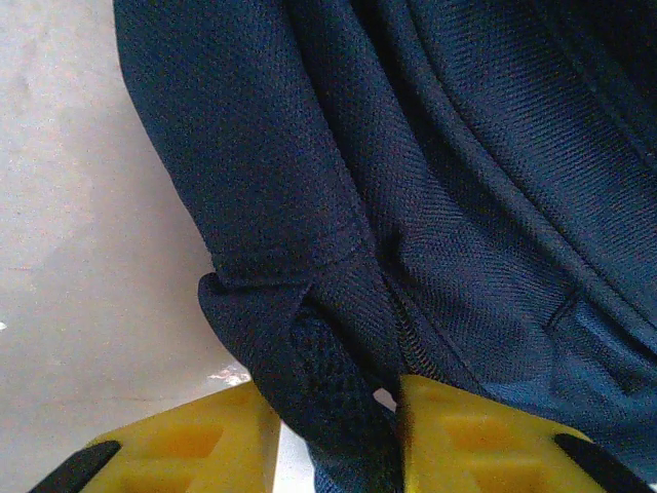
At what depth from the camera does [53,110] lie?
79 mm

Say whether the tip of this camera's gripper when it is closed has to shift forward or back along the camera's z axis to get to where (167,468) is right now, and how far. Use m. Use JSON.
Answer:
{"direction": "back", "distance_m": 0.035}

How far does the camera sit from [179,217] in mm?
92

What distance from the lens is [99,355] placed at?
9.2 centimetres

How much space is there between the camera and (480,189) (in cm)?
10.5

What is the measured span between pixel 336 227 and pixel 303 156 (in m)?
0.015

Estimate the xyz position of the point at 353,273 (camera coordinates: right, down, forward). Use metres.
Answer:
(0.005, 0.006, 0.080)

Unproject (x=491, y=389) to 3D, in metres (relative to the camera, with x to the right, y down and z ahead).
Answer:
(0.050, 0.045, 0.125)

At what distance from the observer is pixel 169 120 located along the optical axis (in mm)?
73

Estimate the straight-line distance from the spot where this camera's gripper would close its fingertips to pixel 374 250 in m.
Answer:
0.035

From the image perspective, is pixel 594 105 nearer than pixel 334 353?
No

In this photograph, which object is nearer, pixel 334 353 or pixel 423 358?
pixel 334 353

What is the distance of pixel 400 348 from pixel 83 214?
8.1 cm

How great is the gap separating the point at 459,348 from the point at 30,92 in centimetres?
11.9

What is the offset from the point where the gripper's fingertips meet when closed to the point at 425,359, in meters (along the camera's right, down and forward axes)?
(0.024, -0.004, 0.015)

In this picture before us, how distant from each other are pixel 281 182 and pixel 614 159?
0.092 m

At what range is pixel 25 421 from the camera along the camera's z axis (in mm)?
89

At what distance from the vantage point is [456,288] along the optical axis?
0.354ft

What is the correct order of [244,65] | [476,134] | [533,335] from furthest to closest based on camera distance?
[533,335] → [476,134] → [244,65]

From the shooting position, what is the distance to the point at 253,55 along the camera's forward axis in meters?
0.067

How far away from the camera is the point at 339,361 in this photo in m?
0.078

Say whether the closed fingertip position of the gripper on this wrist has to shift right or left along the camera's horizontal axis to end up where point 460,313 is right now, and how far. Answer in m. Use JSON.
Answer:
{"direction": "right", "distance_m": 0.035}

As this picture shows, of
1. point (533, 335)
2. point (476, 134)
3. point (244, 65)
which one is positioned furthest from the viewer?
point (533, 335)

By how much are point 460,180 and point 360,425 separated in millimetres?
64

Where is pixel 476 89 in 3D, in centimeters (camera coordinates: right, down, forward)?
(3.4, -3.6, 9.2)

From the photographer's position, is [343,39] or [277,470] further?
[277,470]

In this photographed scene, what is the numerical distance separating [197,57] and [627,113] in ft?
0.345
